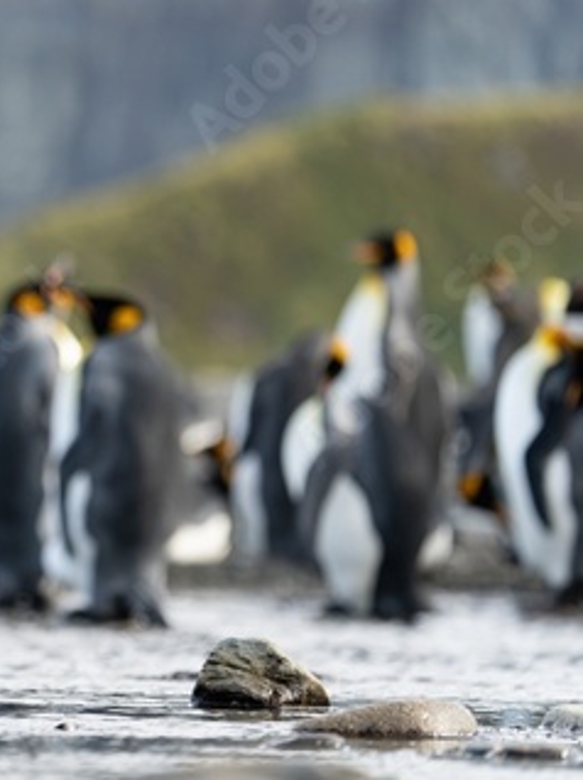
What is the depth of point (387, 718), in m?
10.773
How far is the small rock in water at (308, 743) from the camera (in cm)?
1019.5
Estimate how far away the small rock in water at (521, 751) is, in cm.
996.1
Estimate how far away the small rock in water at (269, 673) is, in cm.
1219.5
